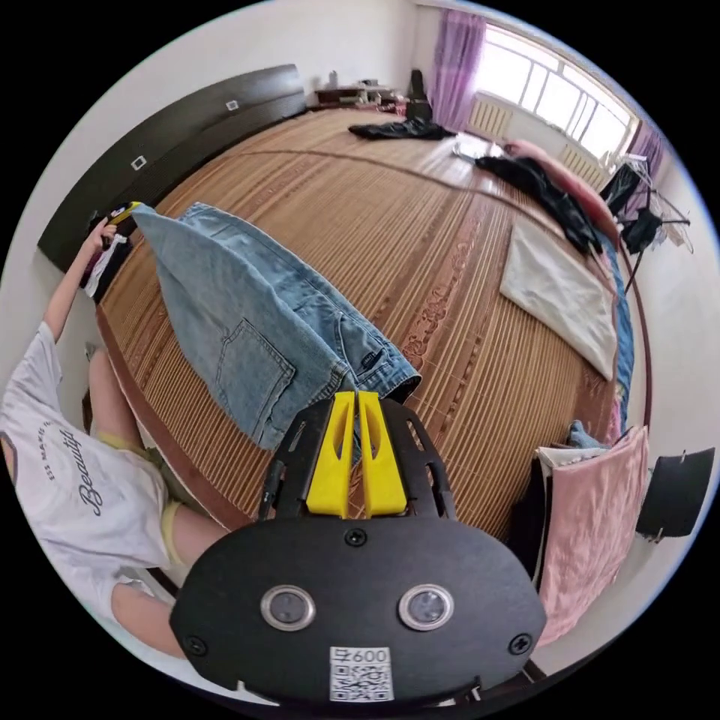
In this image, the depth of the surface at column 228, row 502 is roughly 43cm.
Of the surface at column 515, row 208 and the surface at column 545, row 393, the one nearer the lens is the surface at column 545, row 393.
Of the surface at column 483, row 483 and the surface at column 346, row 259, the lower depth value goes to the surface at column 483, row 483.
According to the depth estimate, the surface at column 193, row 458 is 45cm from the camera.
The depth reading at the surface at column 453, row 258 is 57cm.
